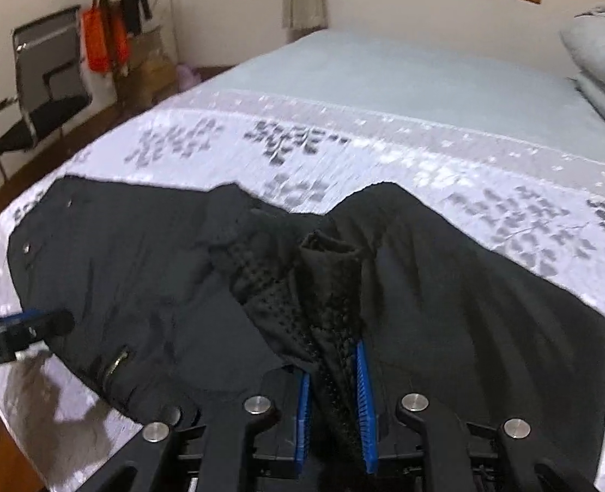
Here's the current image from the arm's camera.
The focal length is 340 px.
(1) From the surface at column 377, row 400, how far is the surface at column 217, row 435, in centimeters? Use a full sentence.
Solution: Between the surface at column 377, row 400 and the surface at column 217, row 435, the distance is 4.1 cm.
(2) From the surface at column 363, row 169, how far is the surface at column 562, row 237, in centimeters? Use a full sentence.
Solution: Between the surface at column 363, row 169 and the surface at column 562, row 237, the distance is 29.4 cm.
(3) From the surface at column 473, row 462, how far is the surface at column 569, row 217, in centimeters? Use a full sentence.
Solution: Between the surface at column 473, row 462 and the surface at column 569, row 217, the distance is 46.3 cm.
